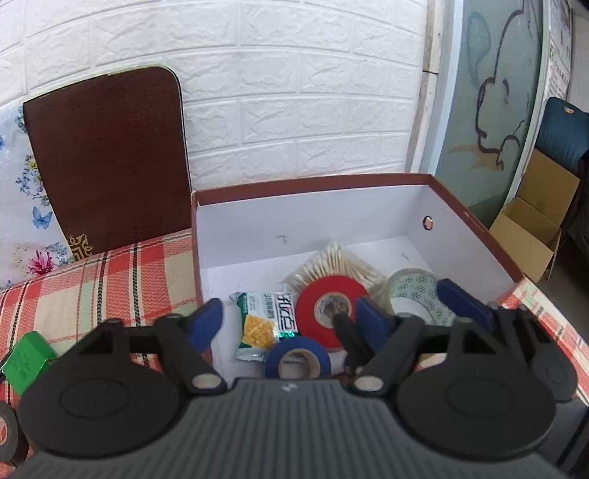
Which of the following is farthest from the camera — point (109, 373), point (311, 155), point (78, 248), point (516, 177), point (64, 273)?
point (516, 177)

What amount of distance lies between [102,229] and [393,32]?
58.3 cm

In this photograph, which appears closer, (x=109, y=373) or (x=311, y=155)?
(x=109, y=373)

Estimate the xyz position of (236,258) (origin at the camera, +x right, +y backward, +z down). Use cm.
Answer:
(-5.8, -30.9, 2.2)

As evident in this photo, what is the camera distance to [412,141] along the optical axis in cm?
54.5

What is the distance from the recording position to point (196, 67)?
29.0 cm

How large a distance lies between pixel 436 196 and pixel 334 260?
0.152m

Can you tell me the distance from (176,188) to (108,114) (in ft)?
0.457

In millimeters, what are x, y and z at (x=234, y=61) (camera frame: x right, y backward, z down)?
(-71, -307, -236)

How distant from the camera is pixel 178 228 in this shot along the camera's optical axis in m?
0.379

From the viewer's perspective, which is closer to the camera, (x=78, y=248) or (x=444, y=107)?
(x=78, y=248)

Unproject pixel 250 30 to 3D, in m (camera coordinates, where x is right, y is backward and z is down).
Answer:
(-0.049, -0.287, -0.279)

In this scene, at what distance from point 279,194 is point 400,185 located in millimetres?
149

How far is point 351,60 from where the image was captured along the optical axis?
0.377 meters

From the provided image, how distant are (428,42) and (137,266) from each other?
65.5cm

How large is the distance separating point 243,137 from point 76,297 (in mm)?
318

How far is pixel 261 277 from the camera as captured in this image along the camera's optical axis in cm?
30.6

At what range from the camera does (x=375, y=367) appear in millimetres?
65

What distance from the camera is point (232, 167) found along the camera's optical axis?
399 millimetres

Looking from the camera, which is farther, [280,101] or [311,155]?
[311,155]

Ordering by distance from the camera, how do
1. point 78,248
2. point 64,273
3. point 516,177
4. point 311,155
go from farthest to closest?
point 516,177, point 311,155, point 78,248, point 64,273

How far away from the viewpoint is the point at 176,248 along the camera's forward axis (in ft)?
1.090

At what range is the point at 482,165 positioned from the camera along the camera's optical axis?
2.495ft
